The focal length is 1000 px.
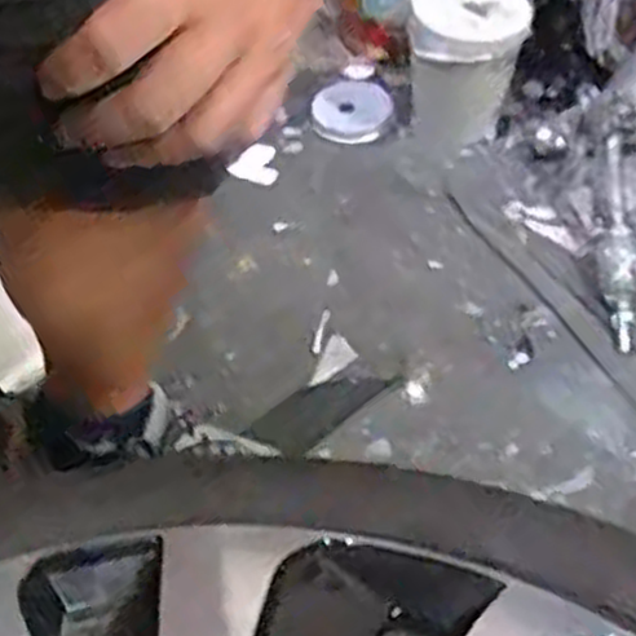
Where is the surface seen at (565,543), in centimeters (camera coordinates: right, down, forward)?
(13.3, 12.3, 55.5)

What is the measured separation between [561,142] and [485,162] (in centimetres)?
7.6

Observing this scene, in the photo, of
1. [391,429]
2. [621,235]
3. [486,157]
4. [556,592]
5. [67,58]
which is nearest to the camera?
[67,58]

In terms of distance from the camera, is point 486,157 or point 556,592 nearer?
point 556,592

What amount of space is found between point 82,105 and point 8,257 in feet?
0.49

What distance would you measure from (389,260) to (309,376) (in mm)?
167

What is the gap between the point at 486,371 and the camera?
912mm

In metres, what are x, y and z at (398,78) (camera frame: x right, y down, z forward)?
(0.087, -0.268, 1.172)

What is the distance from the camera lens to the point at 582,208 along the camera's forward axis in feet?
3.40

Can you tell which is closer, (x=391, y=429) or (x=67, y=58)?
(x=67, y=58)

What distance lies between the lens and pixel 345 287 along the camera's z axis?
38.52 inches

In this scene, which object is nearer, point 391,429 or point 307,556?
point 307,556

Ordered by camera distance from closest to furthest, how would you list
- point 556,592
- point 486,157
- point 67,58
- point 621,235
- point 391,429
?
point 67,58 → point 556,592 → point 391,429 → point 621,235 → point 486,157

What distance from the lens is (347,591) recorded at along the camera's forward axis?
52.6 cm

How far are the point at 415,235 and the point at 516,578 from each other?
53.7 centimetres

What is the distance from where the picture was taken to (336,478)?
613 millimetres

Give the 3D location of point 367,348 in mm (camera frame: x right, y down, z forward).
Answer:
(44, 29, 924)

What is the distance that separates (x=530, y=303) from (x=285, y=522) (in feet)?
1.51

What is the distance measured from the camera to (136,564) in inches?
20.71

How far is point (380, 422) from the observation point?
0.87 m

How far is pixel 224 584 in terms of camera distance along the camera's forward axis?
51.3 cm

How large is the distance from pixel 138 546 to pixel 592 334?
0.54 meters

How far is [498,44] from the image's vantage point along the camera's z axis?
1.06 metres
